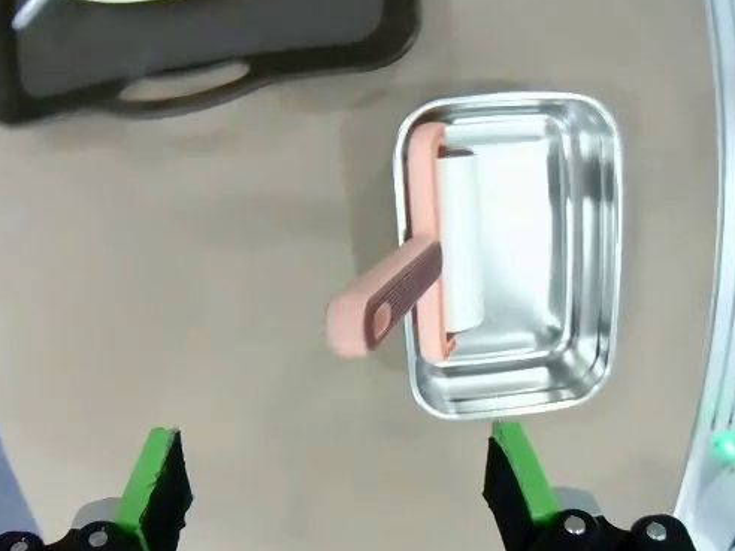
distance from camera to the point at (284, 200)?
That's 337 mm.
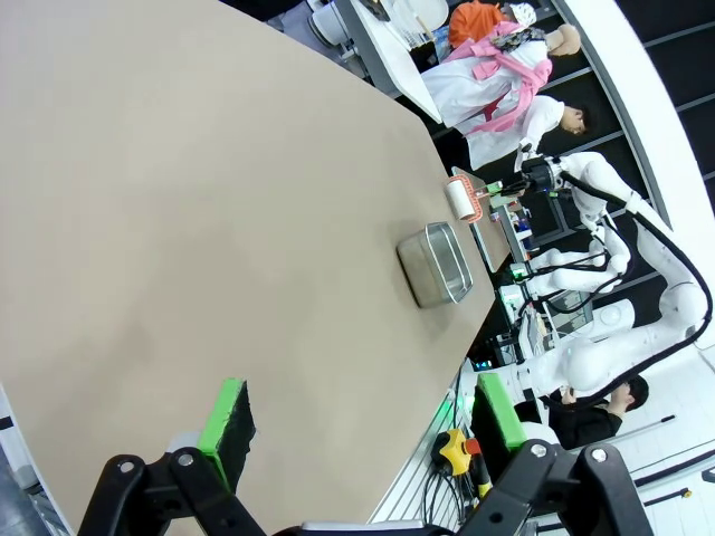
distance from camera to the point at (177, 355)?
That's 234 mm.
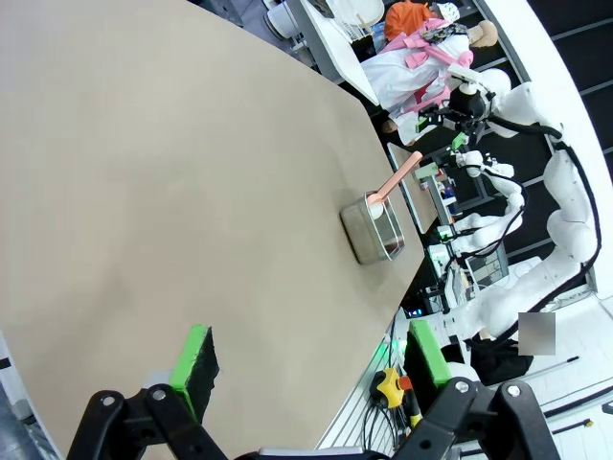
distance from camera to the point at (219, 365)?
That's 268 mm.
